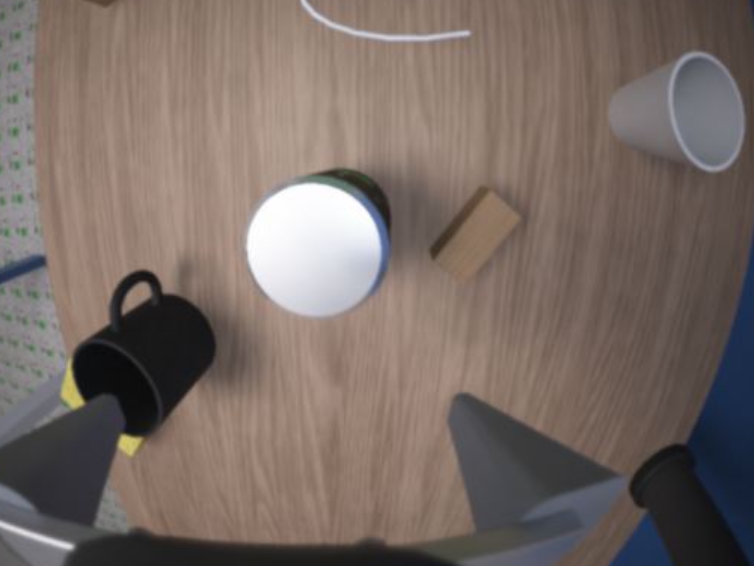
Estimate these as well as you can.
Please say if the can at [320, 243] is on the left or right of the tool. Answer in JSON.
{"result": "right"}
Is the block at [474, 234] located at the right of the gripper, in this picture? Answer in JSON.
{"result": true}
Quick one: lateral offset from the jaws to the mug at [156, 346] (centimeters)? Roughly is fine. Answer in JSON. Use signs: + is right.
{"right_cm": -11}
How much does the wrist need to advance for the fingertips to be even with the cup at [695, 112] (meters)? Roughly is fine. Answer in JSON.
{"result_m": 0.12}
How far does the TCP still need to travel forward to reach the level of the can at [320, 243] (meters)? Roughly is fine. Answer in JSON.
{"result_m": 0.10}
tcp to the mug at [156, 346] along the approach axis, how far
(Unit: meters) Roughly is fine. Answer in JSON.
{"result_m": 0.15}
